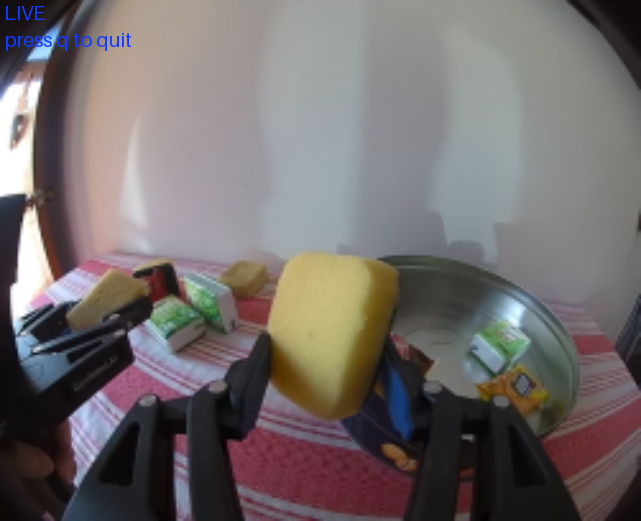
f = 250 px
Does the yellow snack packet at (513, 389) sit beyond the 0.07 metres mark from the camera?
yes
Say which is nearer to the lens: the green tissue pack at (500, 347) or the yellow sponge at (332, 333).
the yellow sponge
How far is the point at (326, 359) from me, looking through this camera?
roughly 0.10 metres
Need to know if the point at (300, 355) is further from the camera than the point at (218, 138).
no
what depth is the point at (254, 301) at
roughly 0.32 metres
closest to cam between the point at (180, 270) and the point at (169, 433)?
the point at (169, 433)
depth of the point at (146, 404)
roughly 0.06 metres
